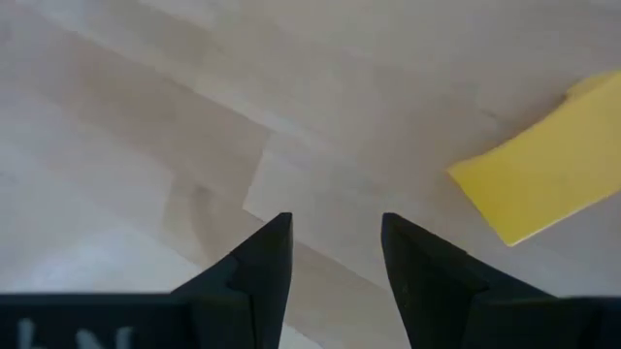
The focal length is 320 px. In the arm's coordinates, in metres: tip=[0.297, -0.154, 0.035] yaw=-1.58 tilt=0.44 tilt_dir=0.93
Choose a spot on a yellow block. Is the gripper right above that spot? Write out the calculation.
Yellow block: at (555, 187)
Going straight down, the gripper lands at: (366, 200)
Error right in the picture ≈ 0.067 m
Error up in the picture ≈ 0.016 m
Picture right, in the arm's axes = (cos(yaw), sin(yaw)) = (cos(-1.58), sin(-1.58)) = (-0.009, -1.000)
Picture up, in the arm's axes = (-sin(yaw), cos(yaw)) = (1.000, -0.009)
Move = error right * picture right + error up * picture up = 0.067 * (-0.009, -1.000) + 0.016 * (1.000, -0.009) = (0.015, -0.067) m
New position = tip + move = (0.297, -0.154) + (0.015, -0.067) = (0.312, -0.221) m
Distance to move = sqrt(0.015^2 + (-0.067)^2) = 0.069 m
Lined up (within 0.02 m)? 0.069 >= 0.02, so no
